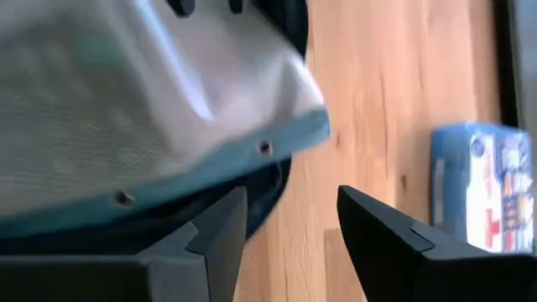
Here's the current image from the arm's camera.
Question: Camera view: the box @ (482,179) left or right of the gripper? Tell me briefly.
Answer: From what I can see, right.

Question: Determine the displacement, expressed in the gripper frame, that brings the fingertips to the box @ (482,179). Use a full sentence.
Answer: You'd move 23.0 cm to the right, 7.9 cm down and 17.7 cm forward.

